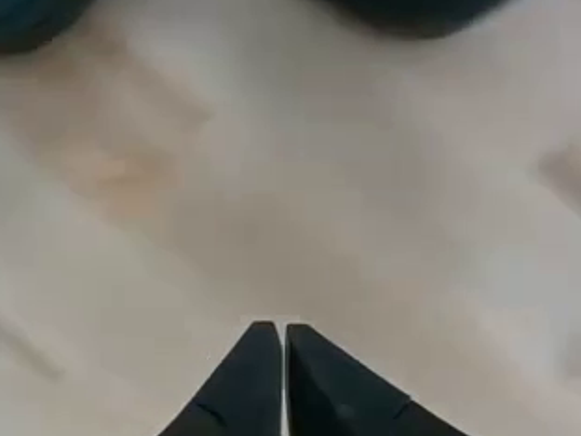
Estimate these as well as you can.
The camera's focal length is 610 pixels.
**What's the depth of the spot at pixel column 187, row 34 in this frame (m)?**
0.170 m

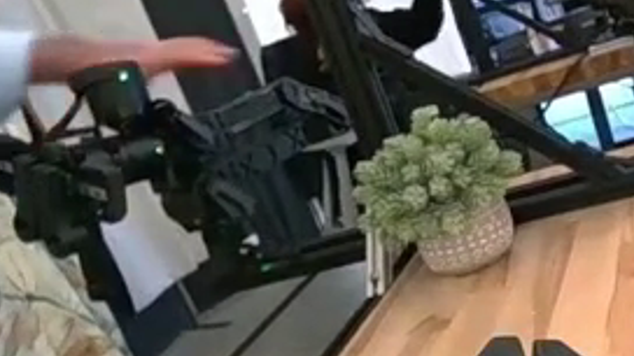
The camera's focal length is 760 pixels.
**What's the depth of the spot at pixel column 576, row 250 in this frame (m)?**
0.640 m

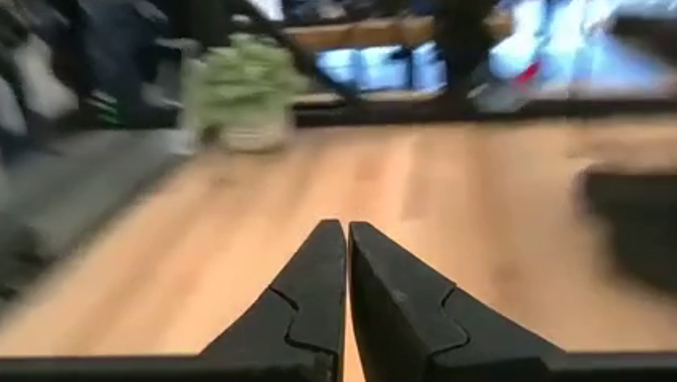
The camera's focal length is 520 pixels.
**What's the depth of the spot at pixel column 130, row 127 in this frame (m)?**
0.865 m

